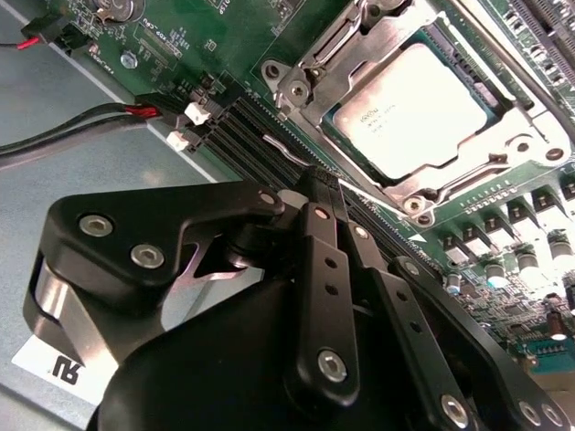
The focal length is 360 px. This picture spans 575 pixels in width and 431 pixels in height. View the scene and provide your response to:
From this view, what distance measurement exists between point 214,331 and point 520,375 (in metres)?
0.074

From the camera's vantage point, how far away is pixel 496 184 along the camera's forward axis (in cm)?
14.4

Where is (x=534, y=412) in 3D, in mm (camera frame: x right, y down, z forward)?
(52, 42, 77)

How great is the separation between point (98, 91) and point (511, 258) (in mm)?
206

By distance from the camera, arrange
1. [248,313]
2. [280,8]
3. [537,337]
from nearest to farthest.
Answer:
[248,313] < [280,8] < [537,337]

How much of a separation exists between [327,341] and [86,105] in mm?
152

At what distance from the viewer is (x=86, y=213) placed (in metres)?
0.075

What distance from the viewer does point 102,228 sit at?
7.3 centimetres

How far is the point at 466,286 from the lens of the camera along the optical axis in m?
0.182

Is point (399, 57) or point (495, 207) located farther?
point (495, 207)

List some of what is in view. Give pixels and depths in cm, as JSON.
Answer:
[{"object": "green circuit board", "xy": [196, 33], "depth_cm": 14.3}, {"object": "thin silvery cpu cover", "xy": [346, 55], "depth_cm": 12.3}]

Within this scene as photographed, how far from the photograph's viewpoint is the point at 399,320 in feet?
0.270

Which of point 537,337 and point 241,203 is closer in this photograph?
point 241,203

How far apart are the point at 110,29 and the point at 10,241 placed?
98 mm

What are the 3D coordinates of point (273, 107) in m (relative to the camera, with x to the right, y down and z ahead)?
(-0.006, -0.046, 0.154)

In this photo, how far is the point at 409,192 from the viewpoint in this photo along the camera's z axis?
0.152 metres

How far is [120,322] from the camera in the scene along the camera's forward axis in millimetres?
69

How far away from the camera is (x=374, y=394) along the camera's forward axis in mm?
70
